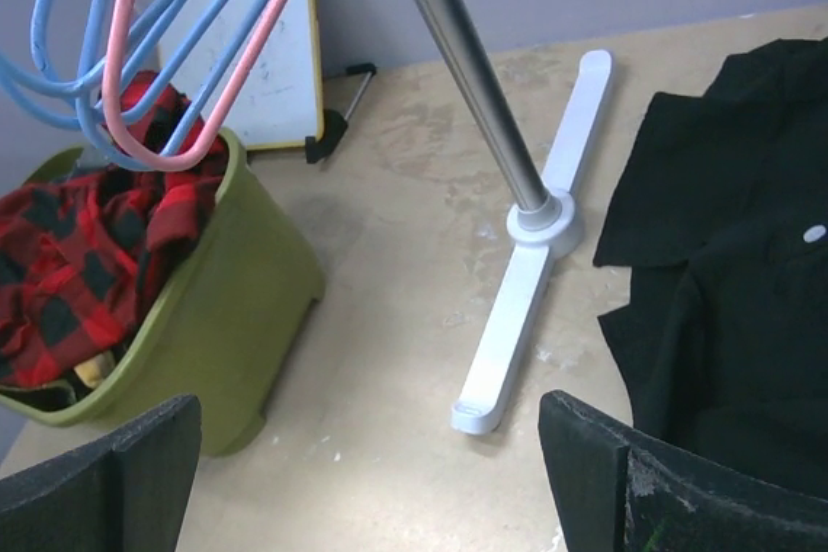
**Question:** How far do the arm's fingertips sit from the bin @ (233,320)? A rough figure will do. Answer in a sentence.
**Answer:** The separation between the fingertips and the bin @ (233,320) measures 0.33m.

